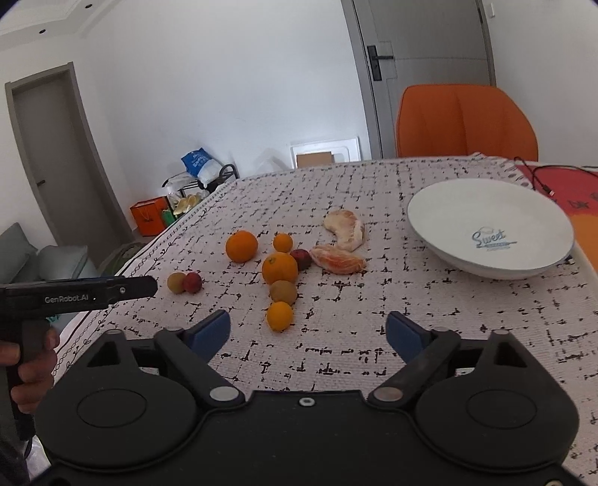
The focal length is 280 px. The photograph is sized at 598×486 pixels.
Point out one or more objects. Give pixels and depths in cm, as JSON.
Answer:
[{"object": "white bowl", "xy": [523, 209], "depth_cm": 27.7}]

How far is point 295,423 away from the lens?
0.049 metres

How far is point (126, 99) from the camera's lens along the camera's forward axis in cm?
183.6

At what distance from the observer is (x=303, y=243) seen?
36.1 cm

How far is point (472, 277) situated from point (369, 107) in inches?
63.25

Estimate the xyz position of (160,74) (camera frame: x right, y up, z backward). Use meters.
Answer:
(-1.169, 1.382, -1.677)

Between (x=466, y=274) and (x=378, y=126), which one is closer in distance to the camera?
(x=466, y=274)

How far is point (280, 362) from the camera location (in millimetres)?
213

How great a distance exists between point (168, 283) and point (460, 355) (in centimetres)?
33.3

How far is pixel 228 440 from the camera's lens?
42mm

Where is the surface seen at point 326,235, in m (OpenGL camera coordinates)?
(0.025, 0.016, -0.366)

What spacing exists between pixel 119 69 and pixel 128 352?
2799 millimetres

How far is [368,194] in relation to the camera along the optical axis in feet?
1.421

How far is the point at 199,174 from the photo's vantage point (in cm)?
187.0

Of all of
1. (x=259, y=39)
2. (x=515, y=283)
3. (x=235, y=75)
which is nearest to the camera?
(x=515, y=283)

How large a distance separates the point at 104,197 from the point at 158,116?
1.003 meters

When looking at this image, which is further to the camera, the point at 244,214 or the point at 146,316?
the point at 244,214

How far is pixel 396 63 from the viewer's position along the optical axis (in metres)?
1.346
